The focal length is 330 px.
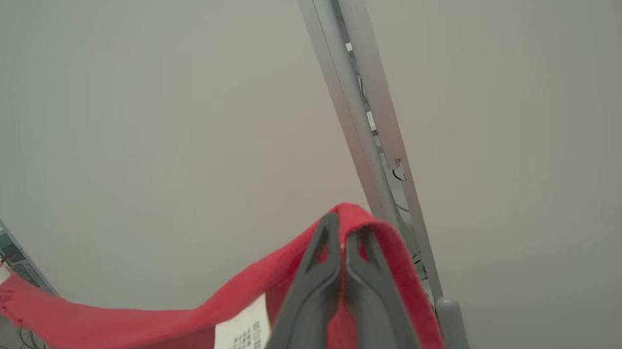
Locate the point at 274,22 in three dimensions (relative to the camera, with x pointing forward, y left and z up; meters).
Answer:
(0.448, 0.049, 0.201)

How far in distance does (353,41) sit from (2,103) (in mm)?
745

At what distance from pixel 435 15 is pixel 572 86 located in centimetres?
17.5

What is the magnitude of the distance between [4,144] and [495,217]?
1002 mm

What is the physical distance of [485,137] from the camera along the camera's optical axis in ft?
1.330

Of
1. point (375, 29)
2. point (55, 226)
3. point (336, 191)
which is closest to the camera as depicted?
point (375, 29)

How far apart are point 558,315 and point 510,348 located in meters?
0.110

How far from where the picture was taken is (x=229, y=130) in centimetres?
54.7

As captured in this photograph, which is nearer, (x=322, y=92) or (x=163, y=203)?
(x=322, y=92)

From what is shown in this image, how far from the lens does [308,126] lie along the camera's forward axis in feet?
1.607

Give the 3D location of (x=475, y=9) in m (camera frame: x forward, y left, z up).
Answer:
(0.356, -0.183, 0.184)

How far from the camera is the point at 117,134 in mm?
654

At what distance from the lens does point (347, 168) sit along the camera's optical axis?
49.1cm

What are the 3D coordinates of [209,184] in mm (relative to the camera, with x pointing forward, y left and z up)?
(614, 186, -19)

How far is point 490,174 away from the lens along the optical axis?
420mm

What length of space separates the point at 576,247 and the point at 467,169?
0.186 m

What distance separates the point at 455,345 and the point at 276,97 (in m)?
0.510

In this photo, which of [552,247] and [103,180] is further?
[103,180]

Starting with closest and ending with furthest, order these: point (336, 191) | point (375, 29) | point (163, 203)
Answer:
1. point (375, 29)
2. point (336, 191)
3. point (163, 203)

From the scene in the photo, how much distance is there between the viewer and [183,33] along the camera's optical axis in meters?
0.509

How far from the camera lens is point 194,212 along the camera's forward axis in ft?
2.164

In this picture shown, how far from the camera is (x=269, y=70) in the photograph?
47.8cm

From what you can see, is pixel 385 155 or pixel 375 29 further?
pixel 385 155
